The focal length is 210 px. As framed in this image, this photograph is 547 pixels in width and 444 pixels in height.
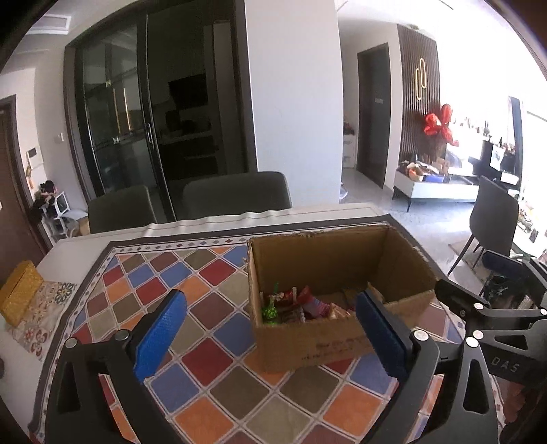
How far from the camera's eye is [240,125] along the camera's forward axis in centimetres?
126.1

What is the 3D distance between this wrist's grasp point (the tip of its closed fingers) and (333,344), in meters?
0.15

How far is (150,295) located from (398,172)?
258.3cm

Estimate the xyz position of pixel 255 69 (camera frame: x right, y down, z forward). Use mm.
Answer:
(-93, -975, 979)

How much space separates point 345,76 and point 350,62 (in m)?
0.33

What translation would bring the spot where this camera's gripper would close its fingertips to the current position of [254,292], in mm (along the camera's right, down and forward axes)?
(-19, 36, 112)

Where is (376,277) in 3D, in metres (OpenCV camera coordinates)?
(0.199, 0.085, 0.355)

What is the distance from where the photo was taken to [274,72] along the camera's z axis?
1.00 meters

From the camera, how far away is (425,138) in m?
1.89

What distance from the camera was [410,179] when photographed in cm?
187.9

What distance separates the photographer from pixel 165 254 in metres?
0.52

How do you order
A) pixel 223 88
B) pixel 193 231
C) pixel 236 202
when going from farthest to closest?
pixel 223 88
pixel 236 202
pixel 193 231

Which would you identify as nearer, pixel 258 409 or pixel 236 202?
pixel 258 409

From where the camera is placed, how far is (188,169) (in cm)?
307.9

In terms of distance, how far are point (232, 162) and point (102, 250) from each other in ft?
3.78

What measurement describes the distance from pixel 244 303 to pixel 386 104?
304.0 cm

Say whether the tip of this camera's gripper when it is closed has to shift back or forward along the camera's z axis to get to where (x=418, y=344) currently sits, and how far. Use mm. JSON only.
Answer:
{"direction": "back", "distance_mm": 71}

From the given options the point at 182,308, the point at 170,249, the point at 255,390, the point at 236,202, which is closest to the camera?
the point at 182,308

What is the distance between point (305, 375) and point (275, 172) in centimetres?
61.5

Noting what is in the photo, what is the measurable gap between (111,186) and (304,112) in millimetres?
1662

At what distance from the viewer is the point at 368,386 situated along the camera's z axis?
0.735ft

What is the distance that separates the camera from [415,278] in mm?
244

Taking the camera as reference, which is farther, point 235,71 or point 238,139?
point 238,139

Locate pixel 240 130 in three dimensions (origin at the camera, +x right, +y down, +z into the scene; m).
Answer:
(-0.207, -0.682, 1.284)

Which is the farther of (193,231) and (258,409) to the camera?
(193,231)

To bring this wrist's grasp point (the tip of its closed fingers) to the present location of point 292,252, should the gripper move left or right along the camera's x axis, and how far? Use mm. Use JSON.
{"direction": "right", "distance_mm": 32}

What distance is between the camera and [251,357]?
0.29 m
